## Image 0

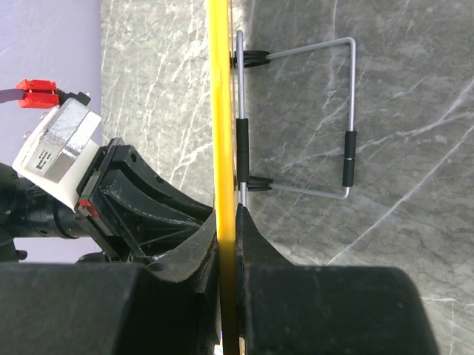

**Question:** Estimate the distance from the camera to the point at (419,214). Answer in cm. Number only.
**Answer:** 24.9

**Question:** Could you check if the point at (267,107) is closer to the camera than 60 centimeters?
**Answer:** yes

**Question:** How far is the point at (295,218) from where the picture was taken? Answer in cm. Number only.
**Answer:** 34.3

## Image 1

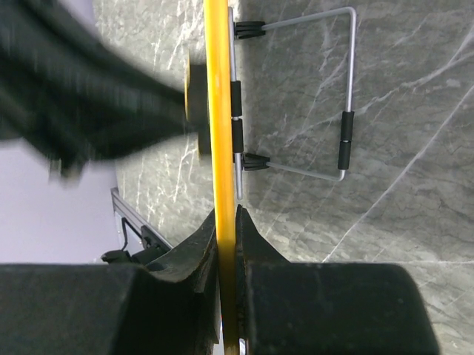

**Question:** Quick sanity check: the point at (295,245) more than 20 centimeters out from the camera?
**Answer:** yes

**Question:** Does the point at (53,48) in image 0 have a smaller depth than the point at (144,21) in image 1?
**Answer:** no

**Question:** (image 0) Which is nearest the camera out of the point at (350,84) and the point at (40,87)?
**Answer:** point at (40,87)

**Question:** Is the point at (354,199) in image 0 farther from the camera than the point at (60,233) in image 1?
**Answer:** no

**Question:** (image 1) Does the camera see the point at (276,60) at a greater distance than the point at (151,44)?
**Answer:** no

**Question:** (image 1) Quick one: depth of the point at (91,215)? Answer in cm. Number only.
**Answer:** 84.1

